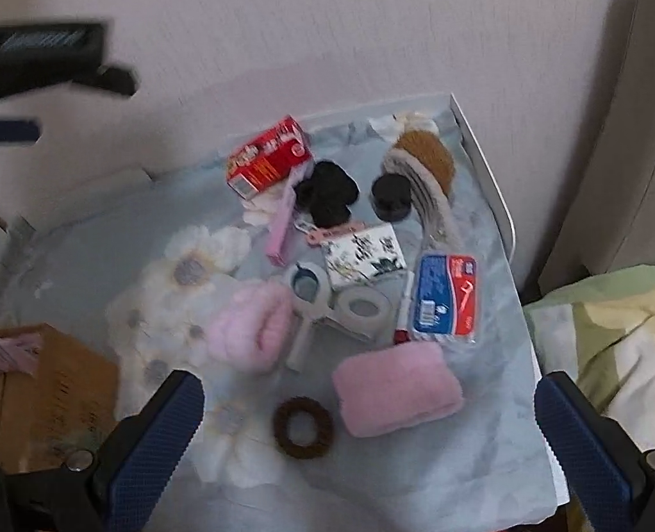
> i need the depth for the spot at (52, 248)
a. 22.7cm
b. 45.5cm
b. 45.5cm
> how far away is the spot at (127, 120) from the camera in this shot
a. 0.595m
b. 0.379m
b. 0.379m
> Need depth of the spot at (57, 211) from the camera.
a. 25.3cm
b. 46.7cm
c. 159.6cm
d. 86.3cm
b. 46.7cm
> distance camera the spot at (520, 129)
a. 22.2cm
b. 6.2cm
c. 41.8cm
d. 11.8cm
c. 41.8cm
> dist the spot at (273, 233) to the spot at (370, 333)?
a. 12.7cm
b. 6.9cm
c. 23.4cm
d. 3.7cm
a. 12.7cm
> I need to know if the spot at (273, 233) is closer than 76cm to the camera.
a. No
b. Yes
b. Yes
